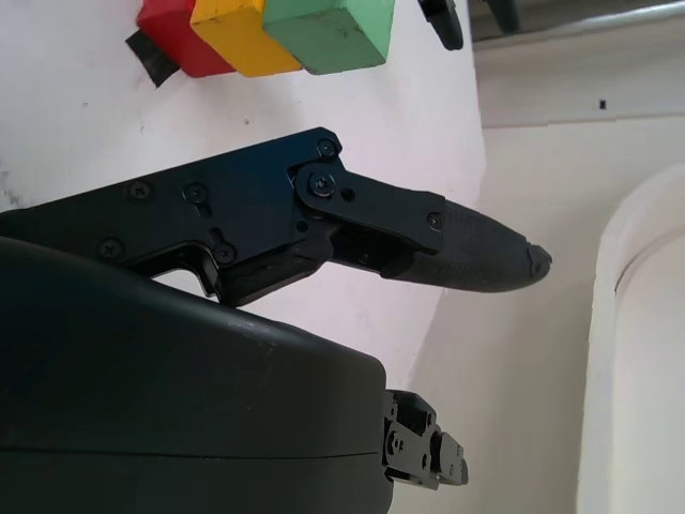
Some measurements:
the depth at point column 588, row 394? Answer in m. A rough figure will do. Just the number. 0.56
Is point column 307, row 67 or point column 522, row 71 the nearer one? point column 307, row 67
What is the range offset of point column 550, row 103 behind point column 553, row 166? Answer in m. A rough figure will do. Just the number. 0.29
How far from the camera would you say point column 434, row 323 is? Answer in m. A rough figure will do. Just the number. 0.78
How far are point column 588, row 394 and point column 553, row 166 from each other? Answer in m. A rough figure will do. Just the number. 0.58
